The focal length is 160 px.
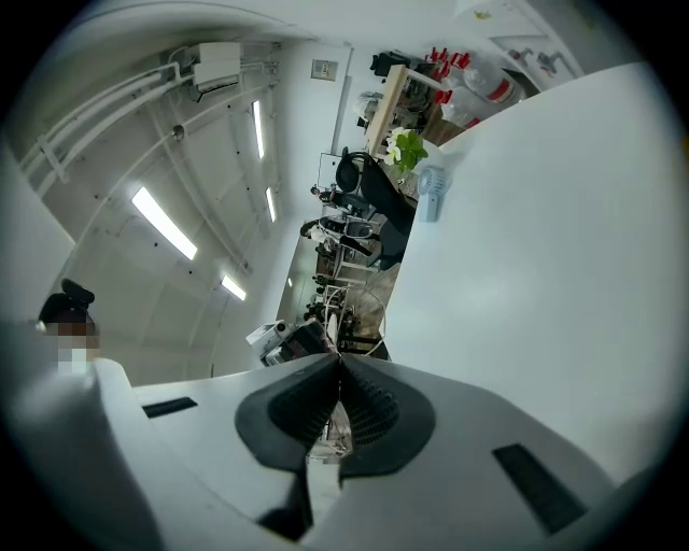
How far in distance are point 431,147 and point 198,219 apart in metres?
3.712

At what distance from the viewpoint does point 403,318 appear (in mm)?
412

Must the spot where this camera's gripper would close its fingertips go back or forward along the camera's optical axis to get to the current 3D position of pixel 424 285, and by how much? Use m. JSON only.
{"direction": "forward", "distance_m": 0.249}

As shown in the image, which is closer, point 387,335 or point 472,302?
point 472,302

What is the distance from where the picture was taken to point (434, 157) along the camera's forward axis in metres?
0.324

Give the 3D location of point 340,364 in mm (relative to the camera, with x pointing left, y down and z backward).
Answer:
(1, 56, -95)

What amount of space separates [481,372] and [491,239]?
0.200 metres

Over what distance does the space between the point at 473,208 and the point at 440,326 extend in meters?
0.231

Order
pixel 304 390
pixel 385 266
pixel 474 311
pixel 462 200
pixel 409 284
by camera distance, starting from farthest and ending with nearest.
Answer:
1. pixel 385 266
2. pixel 409 284
3. pixel 462 200
4. pixel 474 311
5. pixel 304 390

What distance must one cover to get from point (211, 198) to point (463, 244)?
13.177 ft

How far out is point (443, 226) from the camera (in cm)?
32.3

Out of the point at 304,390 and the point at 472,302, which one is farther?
the point at 472,302

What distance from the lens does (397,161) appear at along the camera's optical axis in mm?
336

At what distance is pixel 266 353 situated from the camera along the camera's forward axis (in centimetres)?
27.9

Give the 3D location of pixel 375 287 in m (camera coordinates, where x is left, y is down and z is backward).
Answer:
(-0.519, 0.196, -2.557)

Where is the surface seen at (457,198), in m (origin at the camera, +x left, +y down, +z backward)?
(-0.242, -0.163, -0.284)

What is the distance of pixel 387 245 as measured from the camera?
1374 millimetres

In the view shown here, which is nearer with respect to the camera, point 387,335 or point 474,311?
point 474,311

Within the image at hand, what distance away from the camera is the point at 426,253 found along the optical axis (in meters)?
0.371

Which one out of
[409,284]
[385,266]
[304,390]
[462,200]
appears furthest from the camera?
[385,266]

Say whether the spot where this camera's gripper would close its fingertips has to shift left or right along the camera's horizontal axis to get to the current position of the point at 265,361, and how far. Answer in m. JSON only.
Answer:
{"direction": "left", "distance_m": 0.141}

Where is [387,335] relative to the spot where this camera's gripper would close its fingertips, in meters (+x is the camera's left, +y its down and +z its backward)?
(-0.143, 0.129, -0.366)

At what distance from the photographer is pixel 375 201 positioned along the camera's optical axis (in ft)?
3.293

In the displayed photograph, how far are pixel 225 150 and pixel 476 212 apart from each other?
4.234m

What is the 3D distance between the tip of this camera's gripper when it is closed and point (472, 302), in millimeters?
244

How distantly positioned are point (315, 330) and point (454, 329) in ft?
0.824

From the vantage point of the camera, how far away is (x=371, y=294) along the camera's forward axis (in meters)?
2.587
